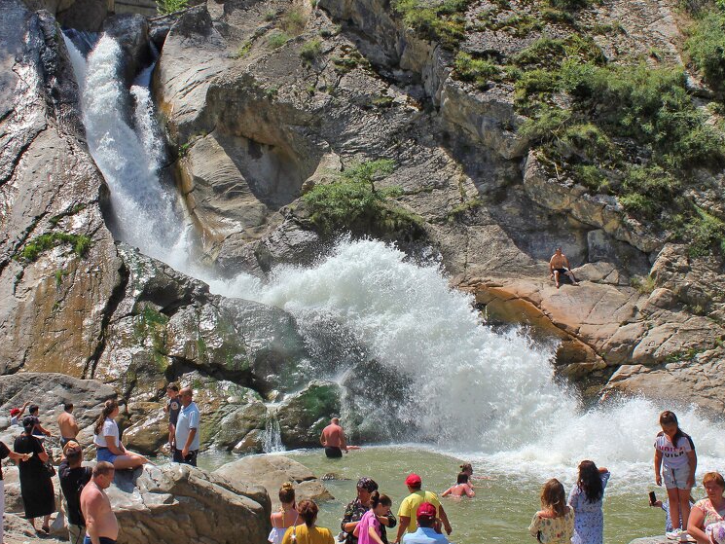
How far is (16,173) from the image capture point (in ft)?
66.7

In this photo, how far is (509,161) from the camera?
21.1 meters

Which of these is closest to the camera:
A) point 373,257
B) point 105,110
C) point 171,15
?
point 373,257

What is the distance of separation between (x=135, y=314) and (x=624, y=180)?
11.8 meters

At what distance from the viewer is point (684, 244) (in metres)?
18.9

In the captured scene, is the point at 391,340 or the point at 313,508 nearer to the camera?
the point at 313,508

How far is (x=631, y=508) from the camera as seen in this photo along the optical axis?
11.2 metres

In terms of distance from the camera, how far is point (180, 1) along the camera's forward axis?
3535 cm

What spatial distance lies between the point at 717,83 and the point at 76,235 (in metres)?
16.8

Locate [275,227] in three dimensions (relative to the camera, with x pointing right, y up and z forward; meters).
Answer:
(-2.34, 1.21, 21.85)

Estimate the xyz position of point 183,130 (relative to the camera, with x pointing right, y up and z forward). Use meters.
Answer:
(-5.54, 4.36, 24.95)

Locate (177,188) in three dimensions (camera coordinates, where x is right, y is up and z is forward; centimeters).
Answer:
(-568, 257, 2479)

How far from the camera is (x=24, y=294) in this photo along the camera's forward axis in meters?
17.6

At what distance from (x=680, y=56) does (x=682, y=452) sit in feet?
56.3

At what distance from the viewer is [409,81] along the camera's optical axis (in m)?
24.0

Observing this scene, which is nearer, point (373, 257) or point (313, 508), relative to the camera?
point (313, 508)

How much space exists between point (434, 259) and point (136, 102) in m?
12.1

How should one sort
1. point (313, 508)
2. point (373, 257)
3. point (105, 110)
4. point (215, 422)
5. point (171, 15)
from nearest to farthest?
point (313, 508) → point (215, 422) → point (373, 257) → point (105, 110) → point (171, 15)

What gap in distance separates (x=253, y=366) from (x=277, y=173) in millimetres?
9392

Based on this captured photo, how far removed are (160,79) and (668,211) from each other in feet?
55.3

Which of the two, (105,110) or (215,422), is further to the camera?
(105,110)

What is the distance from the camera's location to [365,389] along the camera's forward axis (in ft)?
56.3

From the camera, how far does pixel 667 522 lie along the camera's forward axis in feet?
29.5
